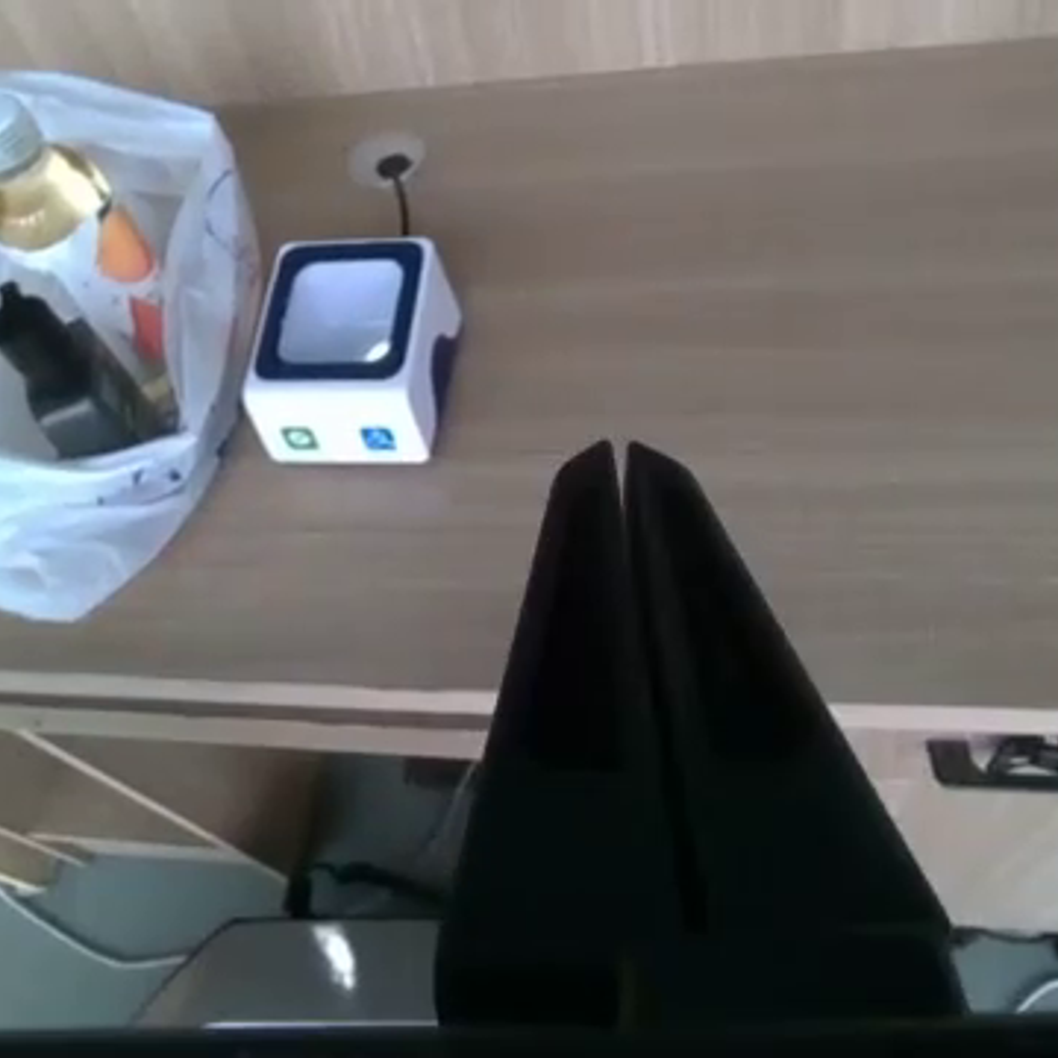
Query: To set a sponge in the opposite half of the image from the dark pump bottle at <89, 409>, should the robot put it in the right or left half?
Result: right
Query: Suppose a sheet of paper hides the photo's left half. Would most of the dark pump bottle at <89, 409> be hidden?
Result: yes
Query: Would someone who claims the bag at <4, 527> lies left of the image centre be mistaken?
Result: no
